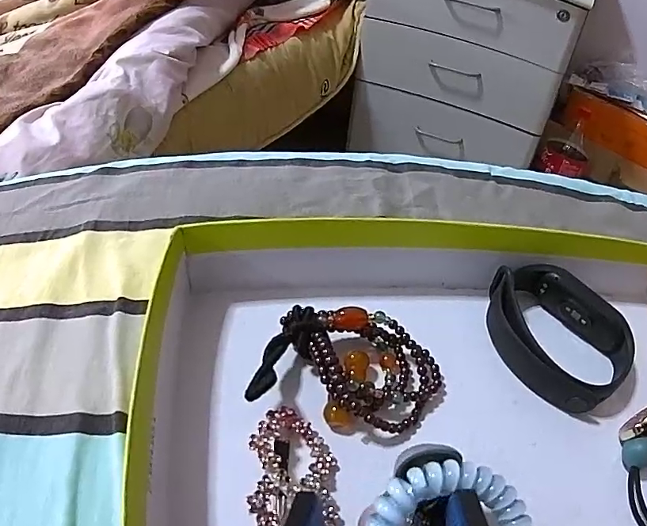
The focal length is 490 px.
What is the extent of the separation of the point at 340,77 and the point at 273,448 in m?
0.89

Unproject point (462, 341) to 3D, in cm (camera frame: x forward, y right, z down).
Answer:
(17.9, 5.3, 2.9)

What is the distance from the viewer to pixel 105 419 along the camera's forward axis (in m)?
0.15

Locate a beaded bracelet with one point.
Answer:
(374, 372)

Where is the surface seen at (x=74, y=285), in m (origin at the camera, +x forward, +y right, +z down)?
(0.193, -0.108, 0.004)

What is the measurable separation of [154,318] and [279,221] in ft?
0.19

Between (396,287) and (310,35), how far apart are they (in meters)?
0.76

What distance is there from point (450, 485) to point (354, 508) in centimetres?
3.5

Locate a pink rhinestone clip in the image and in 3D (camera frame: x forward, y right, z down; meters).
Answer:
[279,459], at (0.135, -0.014, 0.057)

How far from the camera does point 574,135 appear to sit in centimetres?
95.7

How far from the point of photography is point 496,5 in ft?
2.44

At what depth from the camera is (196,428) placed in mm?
146

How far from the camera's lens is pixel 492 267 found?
7.59 inches

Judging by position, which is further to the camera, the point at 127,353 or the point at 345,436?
the point at 127,353

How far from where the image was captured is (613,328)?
0.563 ft

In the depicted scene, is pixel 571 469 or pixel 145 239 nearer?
pixel 571 469

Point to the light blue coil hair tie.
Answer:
[500, 508]

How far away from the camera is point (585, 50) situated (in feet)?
3.47

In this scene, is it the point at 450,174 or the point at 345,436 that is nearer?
the point at 345,436

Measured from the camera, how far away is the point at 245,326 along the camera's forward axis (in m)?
0.18
